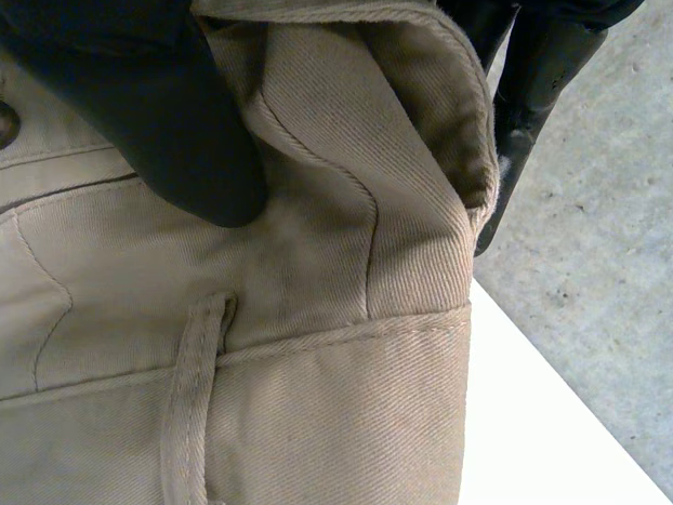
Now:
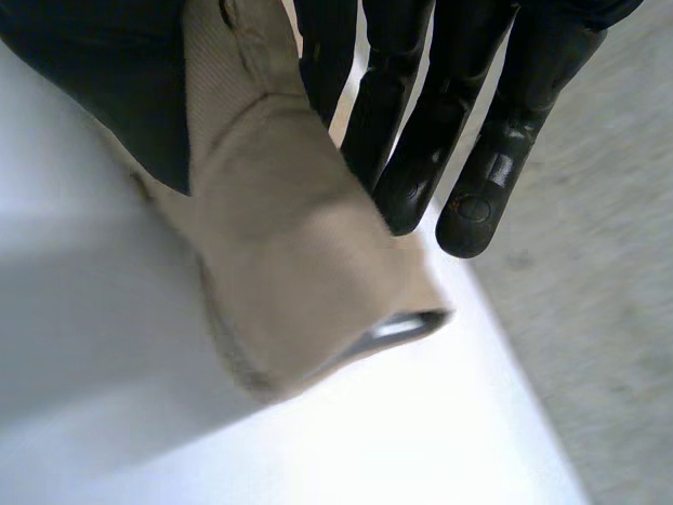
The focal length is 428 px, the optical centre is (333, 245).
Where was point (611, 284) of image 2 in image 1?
[666, 303]
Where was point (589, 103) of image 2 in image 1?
[586, 125]
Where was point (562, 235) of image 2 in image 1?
[597, 262]
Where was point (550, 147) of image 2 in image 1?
[558, 177]
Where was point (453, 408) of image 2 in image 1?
[540, 486]
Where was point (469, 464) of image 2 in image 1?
out of view
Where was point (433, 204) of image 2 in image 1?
hidden
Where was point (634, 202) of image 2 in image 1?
[664, 214]
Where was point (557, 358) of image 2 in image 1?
[630, 392]
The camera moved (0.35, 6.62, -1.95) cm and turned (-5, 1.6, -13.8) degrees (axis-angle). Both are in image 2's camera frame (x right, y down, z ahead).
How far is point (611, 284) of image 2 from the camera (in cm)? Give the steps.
Same point in image 1: (666, 303)
Lens distortion: small
Without the rotation = (666, 303) rotated by (5, -1.6, 13.8) degrees = (624, 338)
Disparity in y = 338 - 284 = 54 px
Pixels from centre = 338 - 245 = 93 px
Depth = (focal length × move down - pixels from centre × move ahead) / disparity = (428 × 6.62 - 93 × (-1.95)) / 54 = (2833.36 - (-181.35)) / 54 = 3014.71 / 54 = 55.8 cm
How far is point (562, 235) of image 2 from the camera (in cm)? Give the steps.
Same point in image 1: (597, 262)
Lens distortion: small
Without the rotation = (597, 262) rotated by (5, -1.6, 13.8) degrees = (572, 285)
Disparity in y = 285 - 235 = 50 px
Pixels from centre = 285 - 245 = 40 px
Depth = (focal length × move down - pixels from centre × move ahead) / disparity = (428 × 6.62 - 40 × (-1.95)) / 50 = (2833.36 - (-78)) / 50 = 2911.36 / 50 = 58.2 cm
